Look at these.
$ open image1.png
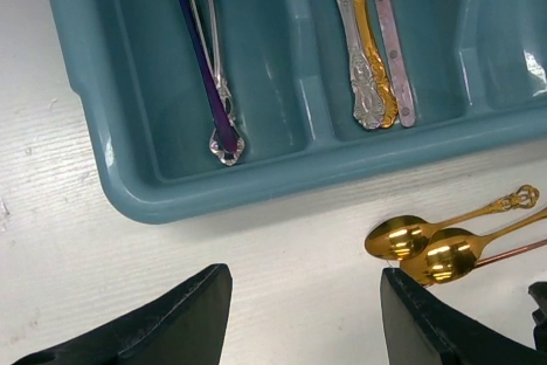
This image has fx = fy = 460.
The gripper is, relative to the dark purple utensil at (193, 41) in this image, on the right.
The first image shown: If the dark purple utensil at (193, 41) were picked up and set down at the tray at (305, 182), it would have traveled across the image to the right.
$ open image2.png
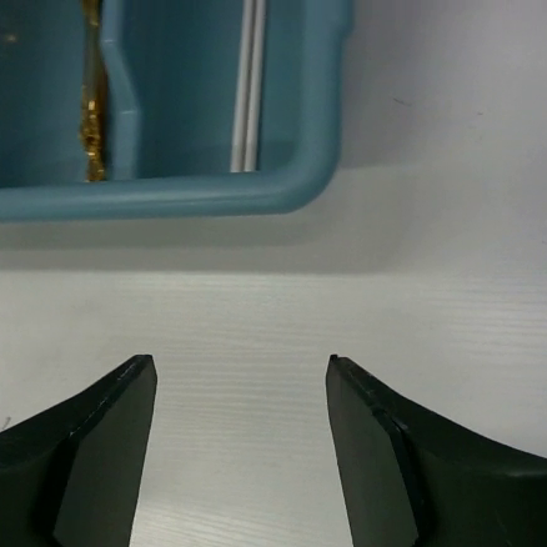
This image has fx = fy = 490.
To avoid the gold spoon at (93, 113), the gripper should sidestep right.
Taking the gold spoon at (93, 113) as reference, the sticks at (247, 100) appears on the right side in the photo.
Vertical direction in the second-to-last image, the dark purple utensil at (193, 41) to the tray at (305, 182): down.
